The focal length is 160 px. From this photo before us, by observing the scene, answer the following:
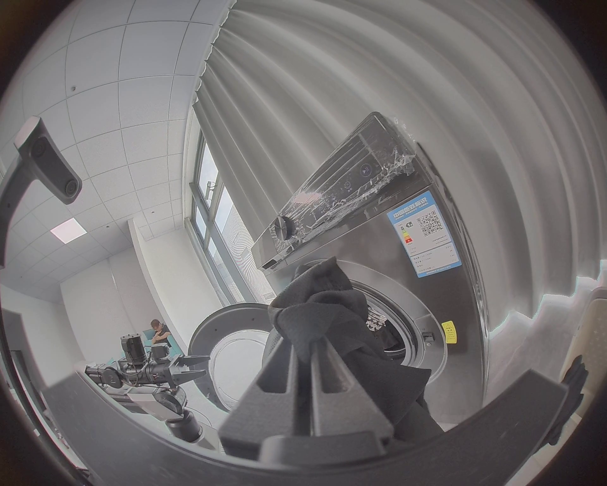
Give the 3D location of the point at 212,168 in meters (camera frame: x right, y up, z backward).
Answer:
(-1.285, 1.052, -2.011)

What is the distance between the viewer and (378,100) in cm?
43.8

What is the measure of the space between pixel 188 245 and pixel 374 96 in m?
4.105

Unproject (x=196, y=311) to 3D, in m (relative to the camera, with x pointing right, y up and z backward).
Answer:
(-2.195, -1.404, -2.853)

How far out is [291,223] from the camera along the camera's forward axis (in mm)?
367

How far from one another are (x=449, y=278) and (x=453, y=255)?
0.036 m

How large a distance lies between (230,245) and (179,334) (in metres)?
1.942

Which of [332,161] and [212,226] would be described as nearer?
[332,161]

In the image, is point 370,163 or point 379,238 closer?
point 370,163

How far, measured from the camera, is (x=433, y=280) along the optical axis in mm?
196

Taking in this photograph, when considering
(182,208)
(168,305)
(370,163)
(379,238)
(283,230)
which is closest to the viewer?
(370,163)

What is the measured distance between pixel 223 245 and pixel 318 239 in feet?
8.901

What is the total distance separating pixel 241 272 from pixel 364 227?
8.934 feet

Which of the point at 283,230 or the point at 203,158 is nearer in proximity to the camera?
the point at 283,230

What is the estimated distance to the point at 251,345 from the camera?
45.4 cm

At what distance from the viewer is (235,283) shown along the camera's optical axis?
257.6cm

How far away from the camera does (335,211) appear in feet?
0.863

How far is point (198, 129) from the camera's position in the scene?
1.786 m

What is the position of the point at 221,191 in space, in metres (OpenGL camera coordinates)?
(-1.137, 0.711, -2.077)

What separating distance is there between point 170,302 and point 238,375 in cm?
337.4

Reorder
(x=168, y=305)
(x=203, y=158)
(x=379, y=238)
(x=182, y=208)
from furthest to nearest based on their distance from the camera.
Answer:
(x=182, y=208) → (x=168, y=305) → (x=203, y=158) → (x=379, y=238)

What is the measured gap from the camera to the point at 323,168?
0.264 m

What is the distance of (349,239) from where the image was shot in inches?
10.89
